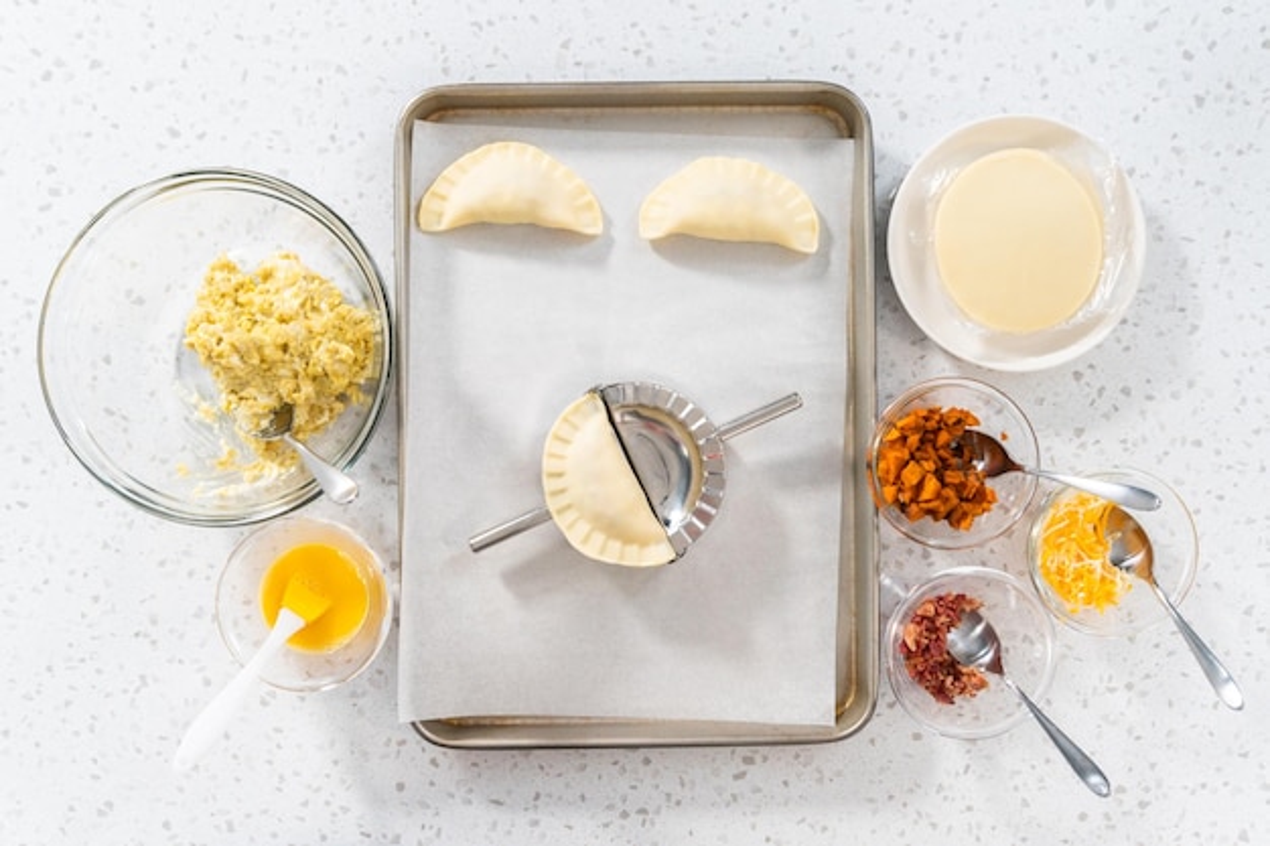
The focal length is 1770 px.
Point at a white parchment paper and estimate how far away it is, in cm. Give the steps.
Pixel: (571, 345)
Opposite edges: (603, 715), (644, 134)
Apparent size = sqrt((644 - 603)**2 + (715 - 134)**2) = 582 px
Physical size ~ 39.4 cm
Distance = focal length * physical size / apparent size = 1770 * 39.4 / 582 = 119.8 cm
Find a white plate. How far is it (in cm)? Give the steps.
Pixel: (924, 254)
Opposite edges: (887, 250), (1145, 240)
Apparent size = sqrt((1145 - 887)**2 + (250 - 240)**2) = 258 px
Physical size ~ 17.6 cm
Distance = focal length * physical size / apparent size = 1770 * 17.6 / 258 = 120.7 cm
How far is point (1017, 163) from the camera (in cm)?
120.5
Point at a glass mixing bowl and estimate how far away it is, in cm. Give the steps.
Pixel: (149, 358)
Opposite edges: (140, 504), (238, 171)
Apparent size = sqrt((238 - 140)**2 + (504 - 171)**2) = 347 px
Physical size ~ 23.5 cm
Distance = focal length * physical size / apparent size = 1770 * 23.5 / 347 = 119.9 cm
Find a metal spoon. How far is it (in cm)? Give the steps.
Pixel: (1141, 567)
Opposite edges: (1108, 514), (1238, 709)
Apparent size = sqrt((1238 - 1108)**2 + (709 - 514)**2) = 234 px
Physical size ~ 15.9 cm
Distance = focal length * physical size / apparent size = 1770 * 15.9 / 234 = 120.3 cm
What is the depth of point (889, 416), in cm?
120.5
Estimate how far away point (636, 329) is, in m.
1.198
